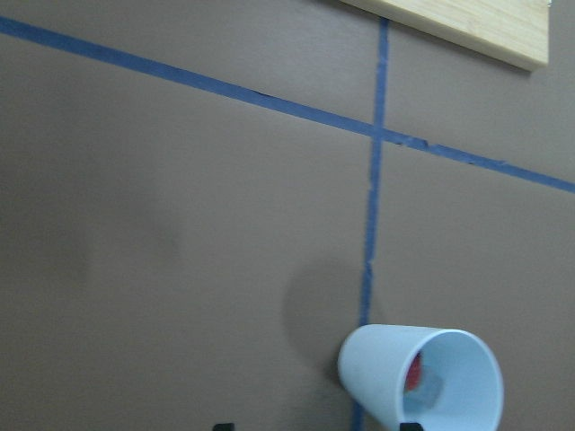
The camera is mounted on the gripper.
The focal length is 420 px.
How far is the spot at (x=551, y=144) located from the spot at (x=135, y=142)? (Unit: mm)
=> I'd say 385mm.
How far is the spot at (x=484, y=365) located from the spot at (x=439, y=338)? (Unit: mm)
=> I'd say 30mm.
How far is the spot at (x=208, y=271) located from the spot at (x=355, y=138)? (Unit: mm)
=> I'd say 151mm.
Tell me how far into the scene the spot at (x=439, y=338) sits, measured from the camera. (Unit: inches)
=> I'd estimate 10.6in.
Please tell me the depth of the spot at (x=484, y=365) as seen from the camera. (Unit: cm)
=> The depth is 25.8cm.
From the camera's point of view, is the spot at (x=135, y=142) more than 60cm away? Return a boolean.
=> false
